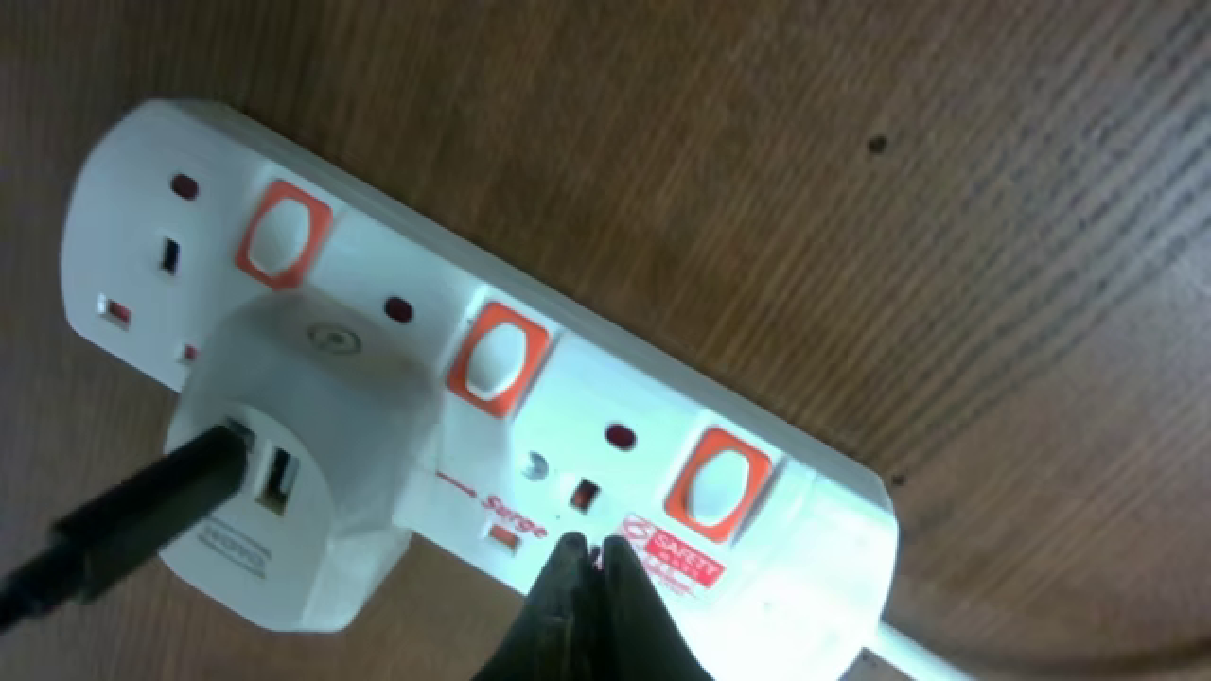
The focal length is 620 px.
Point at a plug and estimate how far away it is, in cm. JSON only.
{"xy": [305, 379], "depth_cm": 10.6}
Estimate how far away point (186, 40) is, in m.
0.151
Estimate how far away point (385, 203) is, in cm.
14.3
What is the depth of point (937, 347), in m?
0.135
